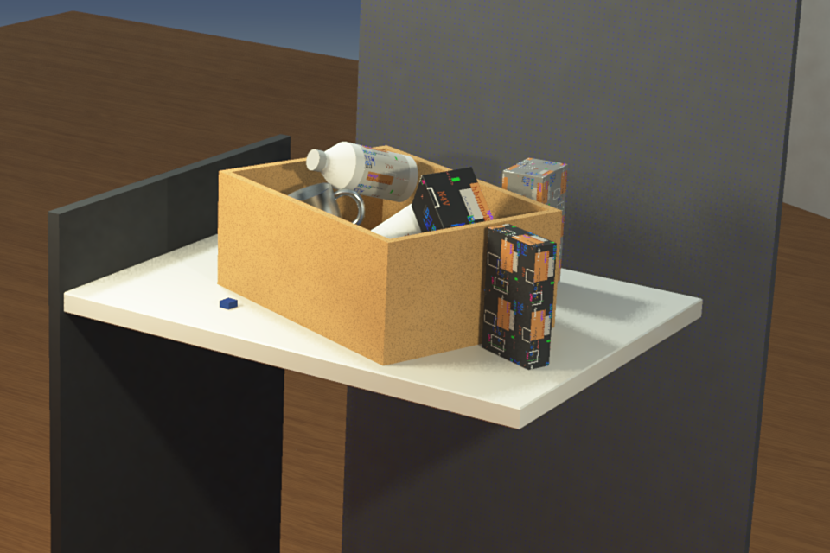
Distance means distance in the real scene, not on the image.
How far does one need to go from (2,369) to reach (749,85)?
240.0 cm

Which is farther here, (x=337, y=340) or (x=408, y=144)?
(x=408, y=144)

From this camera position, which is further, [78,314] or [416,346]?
[78,314]

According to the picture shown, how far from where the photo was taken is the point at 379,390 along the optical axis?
9.615 ft

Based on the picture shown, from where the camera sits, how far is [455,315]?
9.853 feet

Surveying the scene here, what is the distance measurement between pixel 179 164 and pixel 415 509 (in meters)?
3.267

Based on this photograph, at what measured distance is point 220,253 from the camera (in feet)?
10.585

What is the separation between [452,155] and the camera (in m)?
3.726

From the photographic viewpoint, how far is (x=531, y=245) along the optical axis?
2.911 metres

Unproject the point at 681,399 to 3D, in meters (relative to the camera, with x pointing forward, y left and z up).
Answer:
(3.612, -0.430, -0.199)

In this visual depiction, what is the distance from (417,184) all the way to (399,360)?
16.64 inches

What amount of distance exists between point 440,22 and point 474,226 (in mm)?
779

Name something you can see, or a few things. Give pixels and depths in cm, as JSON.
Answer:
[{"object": "box", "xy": [519, 295], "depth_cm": 294.7}]

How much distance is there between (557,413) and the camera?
3.742m

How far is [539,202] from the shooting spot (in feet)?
10.194

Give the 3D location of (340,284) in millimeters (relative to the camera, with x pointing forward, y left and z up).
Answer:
(2997, 100, -11)

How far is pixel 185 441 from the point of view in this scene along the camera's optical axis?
351.8 centimetres

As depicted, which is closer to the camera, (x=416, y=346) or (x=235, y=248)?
(x=416, y=346)
